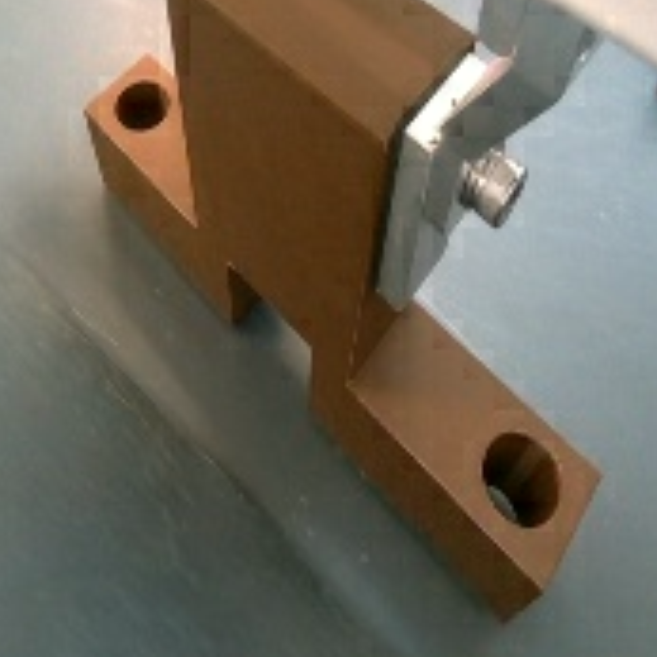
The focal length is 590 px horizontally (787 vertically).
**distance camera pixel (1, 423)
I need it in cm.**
14.5 cm.

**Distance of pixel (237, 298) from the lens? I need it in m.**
0.197 m.

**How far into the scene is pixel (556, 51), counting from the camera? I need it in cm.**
9.0 cm.

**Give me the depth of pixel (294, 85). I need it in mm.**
113 mm.

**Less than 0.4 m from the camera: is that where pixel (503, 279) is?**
Yes.

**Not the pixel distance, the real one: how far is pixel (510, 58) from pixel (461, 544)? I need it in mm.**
104 mm.

